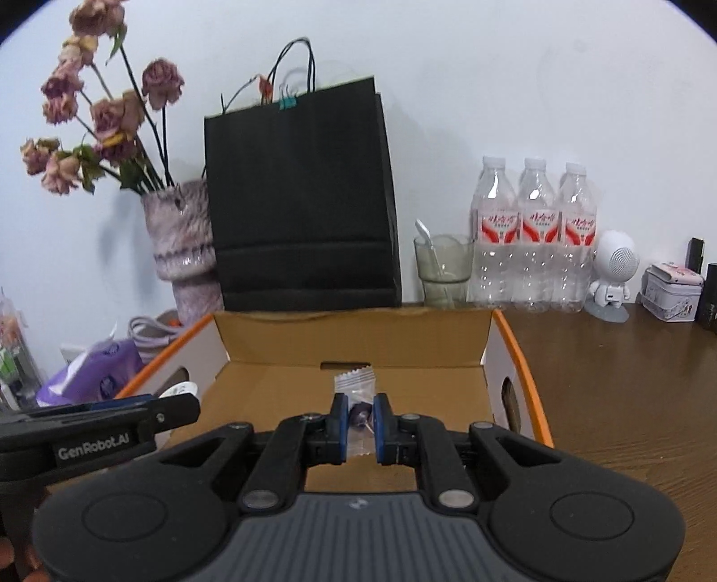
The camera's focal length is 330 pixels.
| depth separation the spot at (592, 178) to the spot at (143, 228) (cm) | 19.6 |
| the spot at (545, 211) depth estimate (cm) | 38.8 |
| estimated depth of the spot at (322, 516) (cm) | 5.1 |
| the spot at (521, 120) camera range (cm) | 38.1 |
